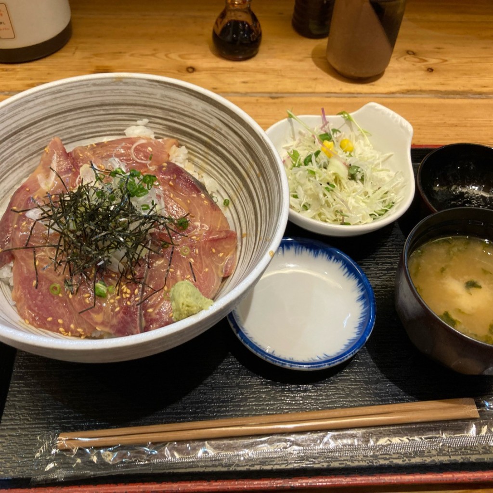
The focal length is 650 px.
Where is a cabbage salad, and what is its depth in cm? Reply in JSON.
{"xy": [339, 173], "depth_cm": 40.6}
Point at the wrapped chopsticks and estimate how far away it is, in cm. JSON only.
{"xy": [275, 425], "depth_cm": 30.2}
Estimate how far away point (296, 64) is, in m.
0.510
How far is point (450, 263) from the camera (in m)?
0.342
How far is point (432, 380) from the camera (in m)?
0.322
